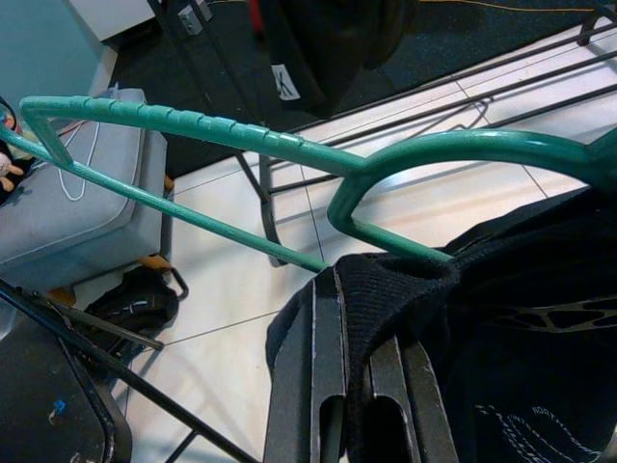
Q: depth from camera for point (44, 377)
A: 616 mm
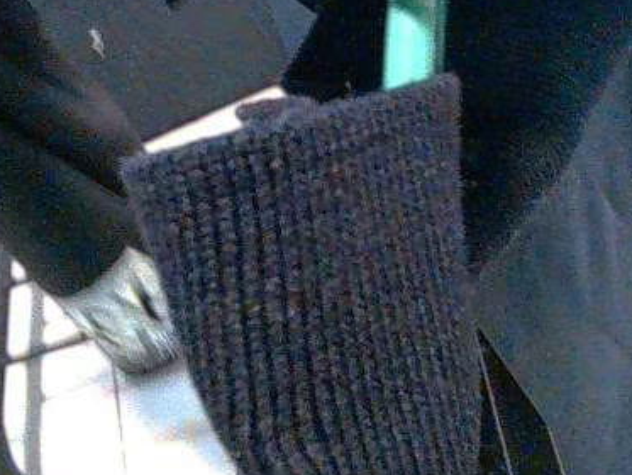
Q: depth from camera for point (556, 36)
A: 93 mm
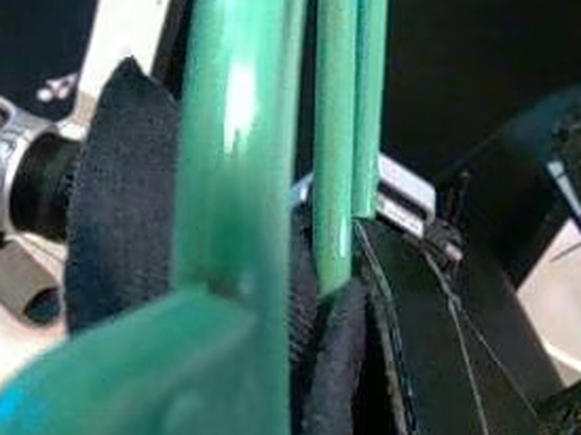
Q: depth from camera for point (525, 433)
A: 78 mm
